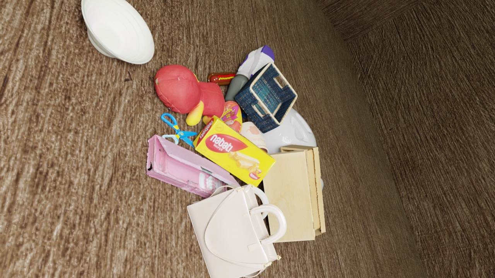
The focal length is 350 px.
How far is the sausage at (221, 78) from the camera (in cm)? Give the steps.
Opposite edges: (207, 77), (235, 75)
True size ≈ 8.7 cm
Size in pixels = √((235 - 207)² + (77 - 75)²) = 28 px
Distance = focal length · true size / size in pixels = 350 · 8.7 / 28 = 108.7 cm
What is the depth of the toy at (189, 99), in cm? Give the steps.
Opposite edges: (154, 78), (221, 115)
True size ≈ 19.2 cm
Size in pixels = √((221 - 154)² + (115 - 78)²) = 77 px
Distance = focal length · true size / size in pixels = 350 · 19.2 / 77 = 87.3 cm
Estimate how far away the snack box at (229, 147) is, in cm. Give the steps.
Opposite edges: (201, 130), (264, 176)
True size ≈ 19.6 cm
Size in pixels = √((264 - 201)² + (176 - 130)²) = 78 px
Distance = focal length · true size / size in pixels = 350 · 19.6 / 78 = 87.9 cm
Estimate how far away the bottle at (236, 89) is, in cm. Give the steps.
Opposite edges: (243, 74), (226, 101)
True size ≈ 9.7 cm
Size in pixels = √((243 - 226)² + (101 - 74)²) = 32 px
Distance = focal length · true size / size in pixels = 350 · 9.7 / 32 = 106.1 cm
